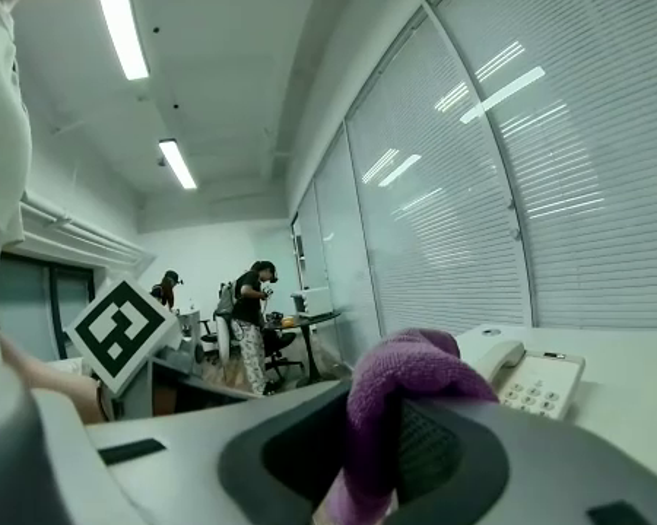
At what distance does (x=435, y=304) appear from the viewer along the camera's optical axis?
1002 mm

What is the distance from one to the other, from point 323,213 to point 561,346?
7.978ft

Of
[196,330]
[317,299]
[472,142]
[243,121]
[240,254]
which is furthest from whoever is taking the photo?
[240,254]

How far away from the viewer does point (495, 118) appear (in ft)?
1.880

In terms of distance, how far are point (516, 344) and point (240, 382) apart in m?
2.962

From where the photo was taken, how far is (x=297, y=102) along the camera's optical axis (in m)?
2.737

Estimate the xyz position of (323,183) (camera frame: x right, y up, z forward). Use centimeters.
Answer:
(-7.2, 89.5, 244.1)

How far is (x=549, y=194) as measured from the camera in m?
0.455

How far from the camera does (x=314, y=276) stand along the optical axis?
130.02 inches

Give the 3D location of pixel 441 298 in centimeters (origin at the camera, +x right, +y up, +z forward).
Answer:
(53.8, -17.2, 95.8)

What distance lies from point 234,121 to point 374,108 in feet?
8.312

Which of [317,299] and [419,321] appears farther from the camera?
[317,299]

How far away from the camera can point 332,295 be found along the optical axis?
260.1 centimetres

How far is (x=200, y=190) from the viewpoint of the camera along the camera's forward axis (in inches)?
170.49

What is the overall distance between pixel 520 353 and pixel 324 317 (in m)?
1.859

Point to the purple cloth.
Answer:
[393,388]

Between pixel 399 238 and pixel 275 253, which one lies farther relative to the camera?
pixel 275 253

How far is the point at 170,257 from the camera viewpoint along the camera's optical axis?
13.200ft
